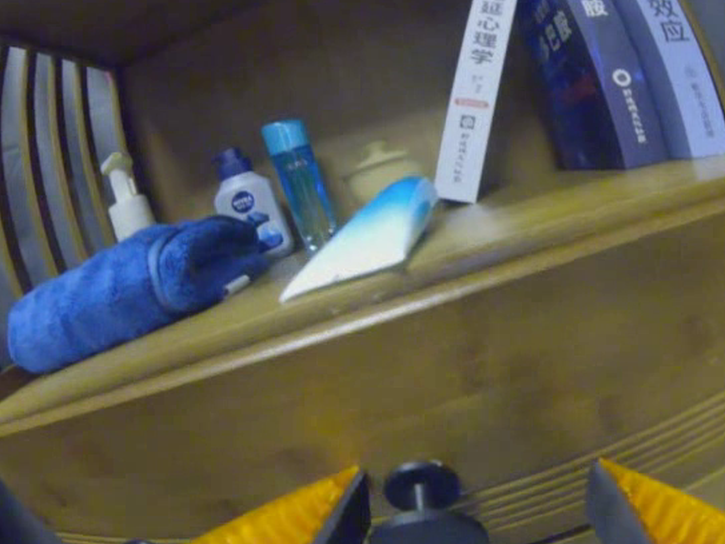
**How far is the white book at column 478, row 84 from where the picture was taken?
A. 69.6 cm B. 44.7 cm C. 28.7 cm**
C

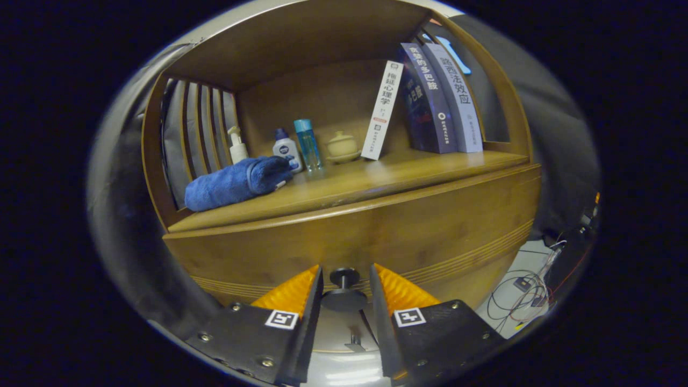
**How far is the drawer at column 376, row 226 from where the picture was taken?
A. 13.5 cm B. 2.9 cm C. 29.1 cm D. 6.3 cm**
A

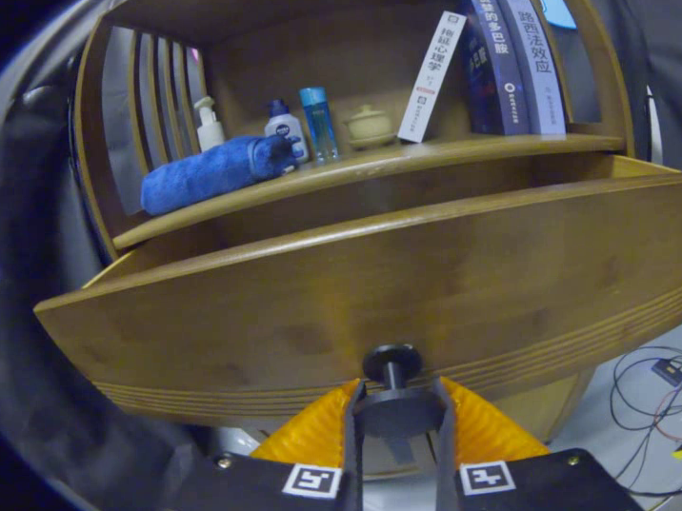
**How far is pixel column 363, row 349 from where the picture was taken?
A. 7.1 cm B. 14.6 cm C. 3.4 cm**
B

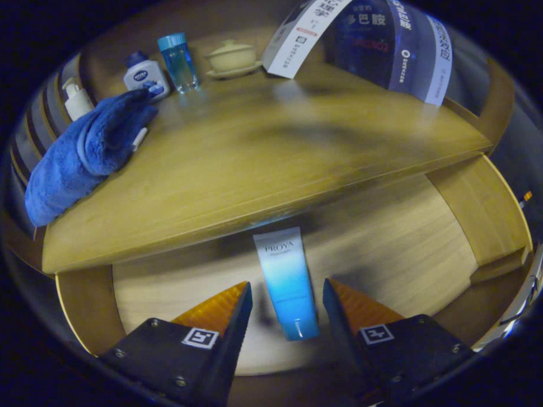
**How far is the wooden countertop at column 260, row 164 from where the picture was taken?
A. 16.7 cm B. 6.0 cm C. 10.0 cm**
C

